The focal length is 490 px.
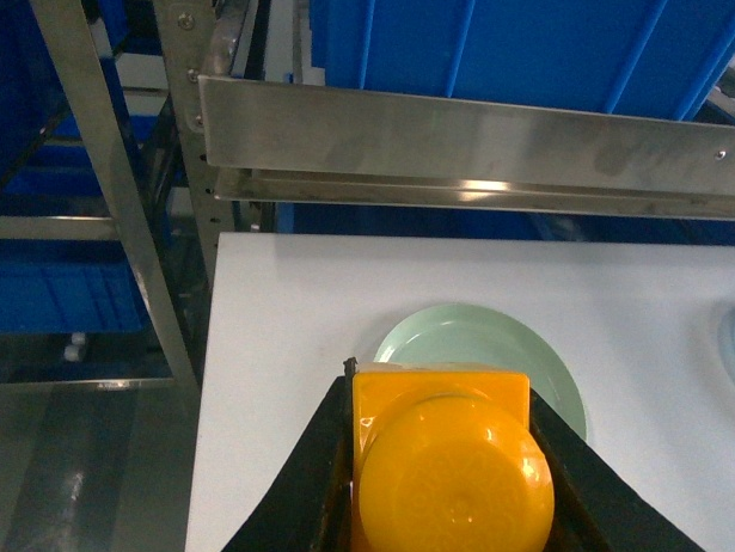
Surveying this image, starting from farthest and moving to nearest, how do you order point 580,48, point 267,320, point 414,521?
point 267,320 > point 580,48 > point 414,521

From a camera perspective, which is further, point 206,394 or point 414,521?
point 206,394

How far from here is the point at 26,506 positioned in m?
0.921

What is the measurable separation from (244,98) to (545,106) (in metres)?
0.229

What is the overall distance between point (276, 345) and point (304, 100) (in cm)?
20.0

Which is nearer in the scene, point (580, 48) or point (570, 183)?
point (580, 48)

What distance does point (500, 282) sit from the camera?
1.652 feet

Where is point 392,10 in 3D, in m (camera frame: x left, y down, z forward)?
(-0.017, -0.176, 0.321)

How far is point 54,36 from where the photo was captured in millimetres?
398

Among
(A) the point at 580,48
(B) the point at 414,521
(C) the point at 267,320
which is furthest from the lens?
(C) the point at 267,320

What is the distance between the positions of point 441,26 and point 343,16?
66 millimetres

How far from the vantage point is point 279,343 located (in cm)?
41.8

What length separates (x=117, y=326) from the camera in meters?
0.873

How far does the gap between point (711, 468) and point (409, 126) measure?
388 millimetres

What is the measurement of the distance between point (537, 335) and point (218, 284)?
30.1 cm

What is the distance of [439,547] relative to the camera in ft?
0.206

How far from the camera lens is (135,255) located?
62.1 cm

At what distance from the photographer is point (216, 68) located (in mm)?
347

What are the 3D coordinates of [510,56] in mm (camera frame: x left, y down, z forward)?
(-104, -159, 347)

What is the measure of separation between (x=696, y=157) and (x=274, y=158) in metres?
0.380

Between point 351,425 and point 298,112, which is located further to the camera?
point 298,112

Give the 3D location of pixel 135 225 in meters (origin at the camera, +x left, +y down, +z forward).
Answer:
(0.269, -0.059, 0.570)

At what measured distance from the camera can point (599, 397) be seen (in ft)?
1.408
